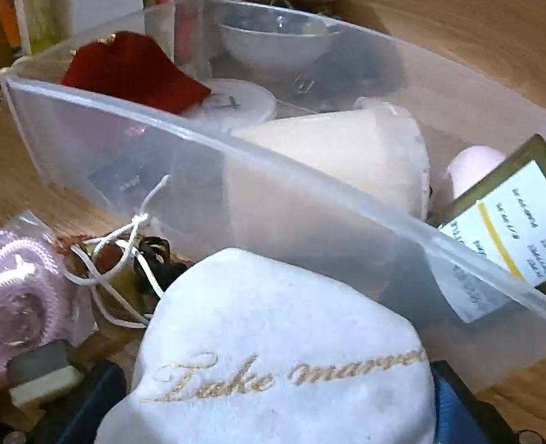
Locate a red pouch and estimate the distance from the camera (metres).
x=134, y=66, 0.158m
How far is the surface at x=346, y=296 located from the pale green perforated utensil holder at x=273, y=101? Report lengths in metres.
This image doesn't seem to have a pale green perforated utensil holder in it.
